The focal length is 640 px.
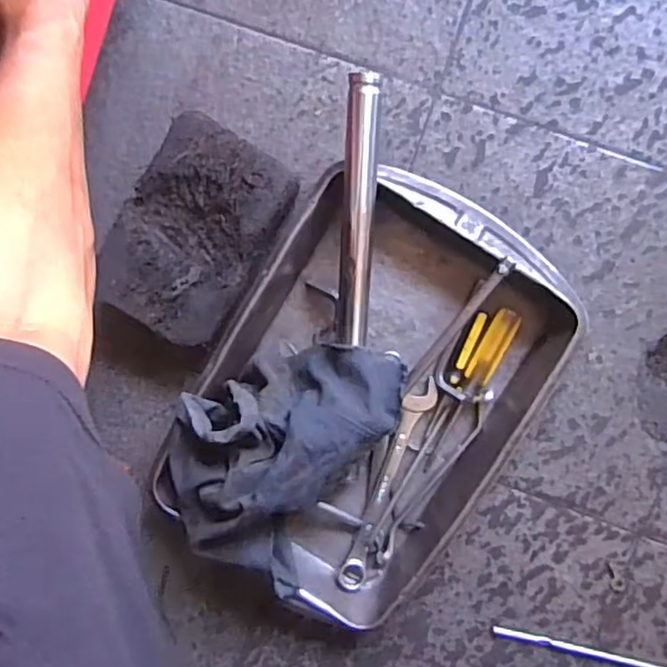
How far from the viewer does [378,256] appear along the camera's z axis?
54.9cm

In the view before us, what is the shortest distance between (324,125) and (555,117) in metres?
0.192

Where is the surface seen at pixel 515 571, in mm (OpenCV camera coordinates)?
(164, 213, 565)

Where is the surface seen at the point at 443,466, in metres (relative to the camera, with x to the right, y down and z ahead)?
(0.097, 0.117, 0.557)

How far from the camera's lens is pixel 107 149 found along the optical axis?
57.4 centimetres

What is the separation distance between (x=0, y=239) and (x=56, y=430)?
106 mm

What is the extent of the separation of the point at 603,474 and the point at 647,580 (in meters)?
0.104

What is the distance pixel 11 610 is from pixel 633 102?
53.3 centimetres

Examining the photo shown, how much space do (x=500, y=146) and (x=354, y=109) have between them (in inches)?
5.37

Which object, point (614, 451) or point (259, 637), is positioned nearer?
point (614, 451)

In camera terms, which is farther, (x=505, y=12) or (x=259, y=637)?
(x=259, y=637)

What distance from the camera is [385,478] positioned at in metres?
0.564

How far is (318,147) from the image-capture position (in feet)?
1.790

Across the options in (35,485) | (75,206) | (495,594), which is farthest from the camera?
(495,594)

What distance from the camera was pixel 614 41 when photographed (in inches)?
19.83

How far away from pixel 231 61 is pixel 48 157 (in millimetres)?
249

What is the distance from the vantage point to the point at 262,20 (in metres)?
0.541

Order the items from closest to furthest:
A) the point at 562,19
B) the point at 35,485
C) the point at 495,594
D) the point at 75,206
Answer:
the point at 35,485, the point at 75,206, the point at 562,19, the point at 495,594

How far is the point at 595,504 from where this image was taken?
1.804 ft

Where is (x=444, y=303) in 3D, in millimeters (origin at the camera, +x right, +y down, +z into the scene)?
(96, -25, 545)

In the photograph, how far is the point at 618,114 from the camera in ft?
1.673

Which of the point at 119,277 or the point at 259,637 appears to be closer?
the point at 119,277

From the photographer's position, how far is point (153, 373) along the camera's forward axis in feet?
1.954
